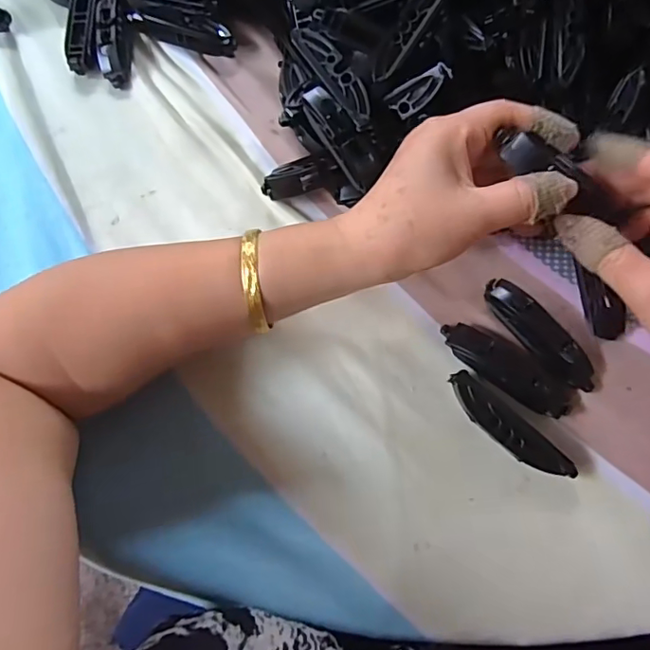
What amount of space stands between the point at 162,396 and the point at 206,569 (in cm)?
9.7

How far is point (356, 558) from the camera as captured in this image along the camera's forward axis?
11.69 inches

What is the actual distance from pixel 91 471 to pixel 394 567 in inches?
6.74

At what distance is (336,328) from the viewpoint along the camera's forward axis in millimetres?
321

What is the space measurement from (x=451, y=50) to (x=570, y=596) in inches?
12.30

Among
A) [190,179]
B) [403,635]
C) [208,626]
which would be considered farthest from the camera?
[190,179]

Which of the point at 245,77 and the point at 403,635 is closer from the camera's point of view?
the point at 403,635

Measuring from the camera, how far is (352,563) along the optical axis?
0.974ft

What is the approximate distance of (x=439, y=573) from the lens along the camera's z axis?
29.7 cm

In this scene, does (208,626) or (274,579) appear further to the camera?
(274,579)

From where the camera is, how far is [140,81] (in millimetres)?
368

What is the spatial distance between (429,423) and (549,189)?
5.75 inches

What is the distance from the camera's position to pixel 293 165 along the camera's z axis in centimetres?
33.7

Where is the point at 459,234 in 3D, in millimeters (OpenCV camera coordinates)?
(62, -42, 241)

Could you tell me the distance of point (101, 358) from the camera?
0.252 meters

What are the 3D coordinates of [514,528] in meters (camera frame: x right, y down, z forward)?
(0.105, 0.111, 0.308)

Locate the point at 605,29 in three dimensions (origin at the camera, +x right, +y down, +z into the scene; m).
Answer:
(0.173, -0.182, 0.310)

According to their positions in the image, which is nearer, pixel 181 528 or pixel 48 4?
pixel 181 528

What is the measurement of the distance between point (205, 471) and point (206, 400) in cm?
3.9

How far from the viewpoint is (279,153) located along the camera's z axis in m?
0.352

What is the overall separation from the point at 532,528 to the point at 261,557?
151 millimetres

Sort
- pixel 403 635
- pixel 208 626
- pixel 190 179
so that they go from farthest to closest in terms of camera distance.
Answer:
pixel 190 179, pixel 403 635, pixel 208 626

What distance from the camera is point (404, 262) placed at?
247 mm
